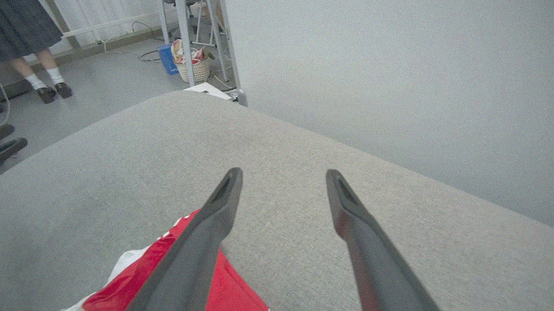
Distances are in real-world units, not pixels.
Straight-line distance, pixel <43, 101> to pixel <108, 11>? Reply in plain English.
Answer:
The Euclidean distance from pixel <43, 101> to pixel <108, 11> measures 1.12 metres.
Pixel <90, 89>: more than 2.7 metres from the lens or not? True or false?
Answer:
false
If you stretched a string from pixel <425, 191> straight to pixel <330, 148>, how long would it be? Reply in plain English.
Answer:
Pixel <425, 191> and pixel <330, 148> sit about 0.16 metres from each other.
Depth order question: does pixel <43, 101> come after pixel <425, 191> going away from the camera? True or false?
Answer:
true
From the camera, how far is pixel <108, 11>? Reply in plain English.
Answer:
The distance from the camera to pixel <108, 11> comes out to 2.13 metres.
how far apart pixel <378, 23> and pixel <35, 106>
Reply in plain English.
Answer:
From pixel <378, 23> to pixel <35, 106> it is 2.65 metres.
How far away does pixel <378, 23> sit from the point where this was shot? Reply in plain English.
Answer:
From the viewpoint of this photo, pixel <378, 23> is 0.40 metres away.
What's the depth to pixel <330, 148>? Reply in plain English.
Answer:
In camera coordinates, pixel <330, 148> has a depth of 0.39 metres.
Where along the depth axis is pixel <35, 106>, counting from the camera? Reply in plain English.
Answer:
The range from the camera to pixel <35, 106> is 1.74 metres.
